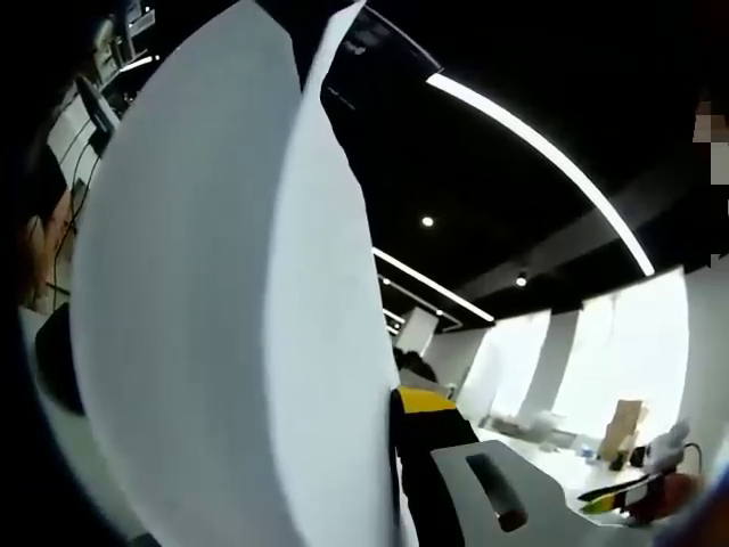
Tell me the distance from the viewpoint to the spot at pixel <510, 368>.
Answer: approximately 336.0cm
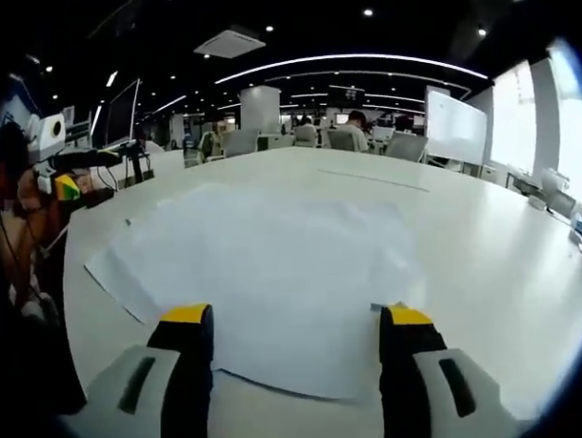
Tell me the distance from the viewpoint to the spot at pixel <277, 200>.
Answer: approximately 31.2cm
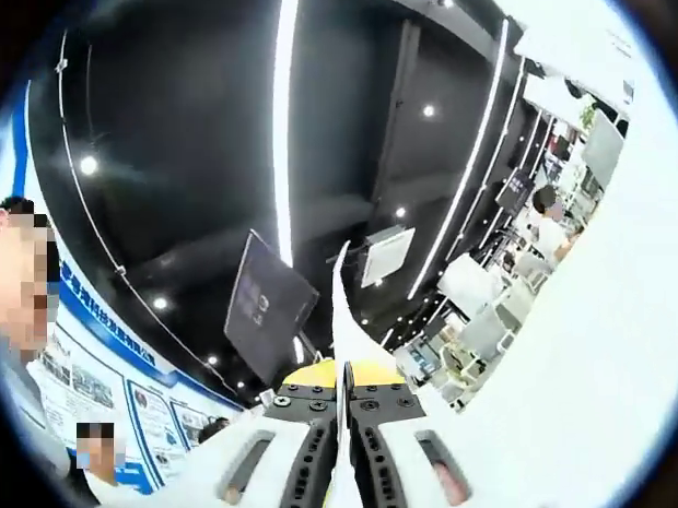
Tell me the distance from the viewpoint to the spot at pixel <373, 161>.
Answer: approximately 265.8cm
